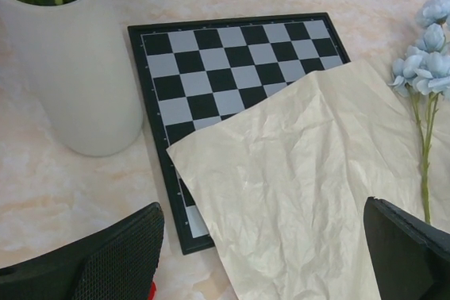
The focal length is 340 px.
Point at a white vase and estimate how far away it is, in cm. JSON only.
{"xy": [67, 40], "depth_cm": 24.6}
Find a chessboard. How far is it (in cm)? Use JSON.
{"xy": [217, 63], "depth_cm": 47.6}
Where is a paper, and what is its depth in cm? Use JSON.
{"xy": [282, 169], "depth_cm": 42.1}
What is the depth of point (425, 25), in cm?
57.5
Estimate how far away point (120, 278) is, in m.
0.103
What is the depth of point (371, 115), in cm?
49.8
